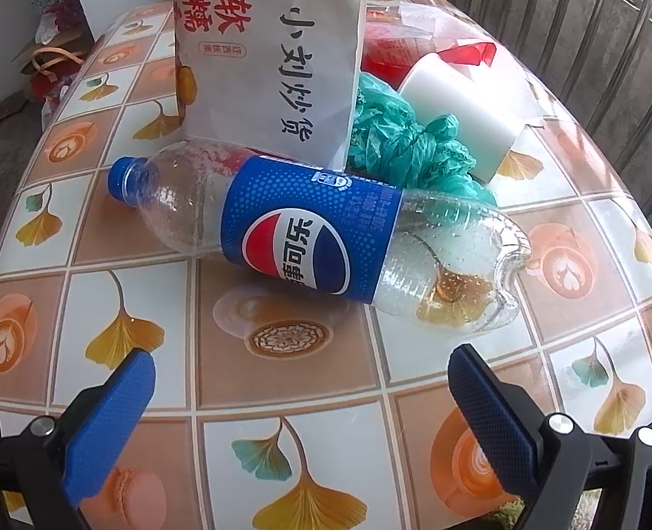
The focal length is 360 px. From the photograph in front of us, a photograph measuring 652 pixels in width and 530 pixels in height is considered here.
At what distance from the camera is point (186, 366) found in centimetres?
18.1

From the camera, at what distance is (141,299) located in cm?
20.0

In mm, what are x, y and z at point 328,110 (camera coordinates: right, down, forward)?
(2, -86, 188)

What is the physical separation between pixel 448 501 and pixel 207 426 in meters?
0.128

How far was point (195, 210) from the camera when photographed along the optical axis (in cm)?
17.3

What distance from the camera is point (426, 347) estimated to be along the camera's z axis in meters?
0.188

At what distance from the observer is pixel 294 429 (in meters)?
0.166

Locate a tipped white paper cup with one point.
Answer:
[460, 112]

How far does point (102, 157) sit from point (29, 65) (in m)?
1.269

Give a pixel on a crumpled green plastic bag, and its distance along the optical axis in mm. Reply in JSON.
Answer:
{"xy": [413, 147], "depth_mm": 199}

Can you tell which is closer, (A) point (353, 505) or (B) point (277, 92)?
(A) point (353, 505)

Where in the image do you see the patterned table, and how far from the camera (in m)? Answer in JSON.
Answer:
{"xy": [278, 442], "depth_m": 0.162}

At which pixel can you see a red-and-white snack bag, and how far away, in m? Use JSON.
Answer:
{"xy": [272, 53], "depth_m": 0.169}

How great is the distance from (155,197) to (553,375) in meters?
0.249

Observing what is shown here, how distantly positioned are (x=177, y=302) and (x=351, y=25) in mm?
180

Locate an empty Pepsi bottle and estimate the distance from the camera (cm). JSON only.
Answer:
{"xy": [313, 242], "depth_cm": 15.8}

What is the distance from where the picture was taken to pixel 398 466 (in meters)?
0.156

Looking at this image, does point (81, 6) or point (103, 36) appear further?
point (81, 6)

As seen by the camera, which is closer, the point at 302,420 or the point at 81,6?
the point at 302,420

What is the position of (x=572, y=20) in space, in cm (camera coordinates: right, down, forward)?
(78.0, -73.1, 71.7)

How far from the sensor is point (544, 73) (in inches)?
37.24

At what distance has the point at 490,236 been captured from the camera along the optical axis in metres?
0.154
